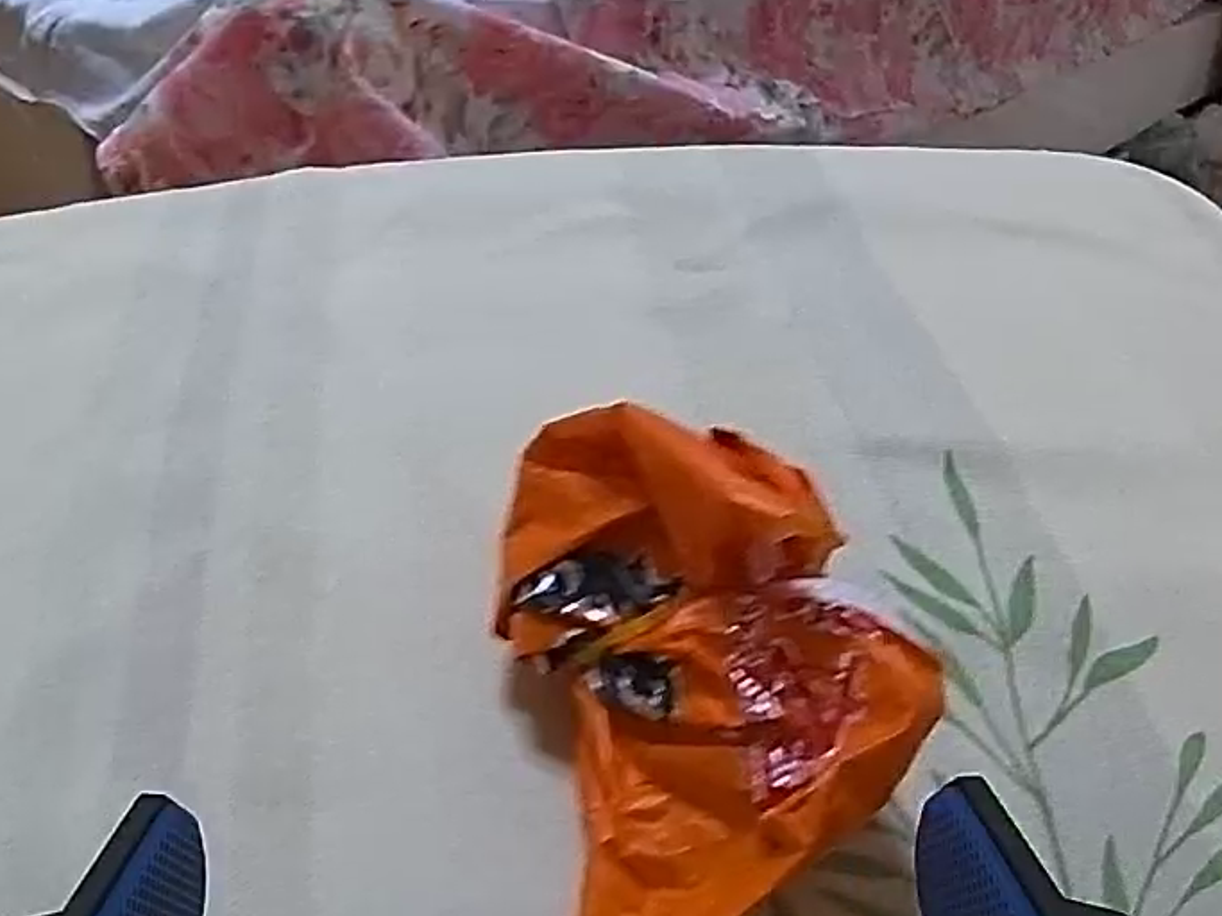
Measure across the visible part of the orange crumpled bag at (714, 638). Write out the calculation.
Physical size ~ 6.4 cm
Opposite edges: (655, 412), (781, 888)
Size in the image = sqrt((781 - 655)**2 + (888 - 412)**2) = 492 px
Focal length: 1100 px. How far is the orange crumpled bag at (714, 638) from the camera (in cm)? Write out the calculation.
Distance from the camera = focal length * physical size / size in the image = 1100 * 6.4 / 492 = 14.3 cm
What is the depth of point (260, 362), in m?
0.236
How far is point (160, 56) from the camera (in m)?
0.487
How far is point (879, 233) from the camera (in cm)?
28.1
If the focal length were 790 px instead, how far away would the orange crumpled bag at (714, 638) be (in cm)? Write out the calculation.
Distance from the camera = focal length * physical size / size in the image = 790 * 6.4 / 492 = 10.3 cm
